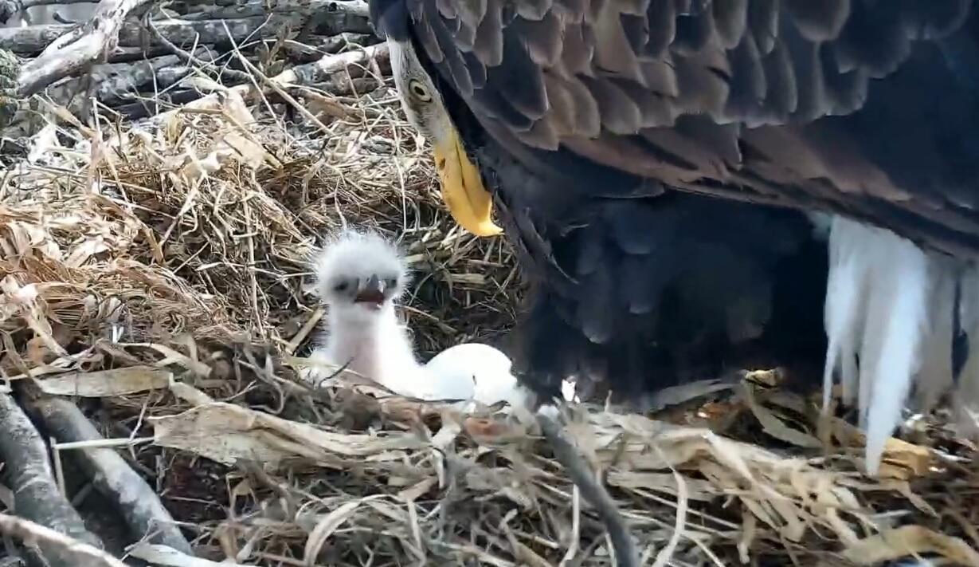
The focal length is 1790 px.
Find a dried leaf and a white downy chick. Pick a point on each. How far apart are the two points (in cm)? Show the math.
Dried leaf: pixel (107, 382), depth ≈ 79.2 cm
White downy chick: pixel (384, 337), depth ≈ 96.9 cm
Difference in the image plane ≈ 11.3 cm
Depth difference = 96.9 − 79.2 = 17.7 cm
Straight-line distance = √(difference in the image plane² + depth difference²) = √(11.3² + 17.7²) = 21.0 cm
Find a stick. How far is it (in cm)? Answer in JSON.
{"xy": [291, 76], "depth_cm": 127.6}
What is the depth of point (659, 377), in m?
0.828
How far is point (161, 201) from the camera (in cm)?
108.8
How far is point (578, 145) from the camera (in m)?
0.751
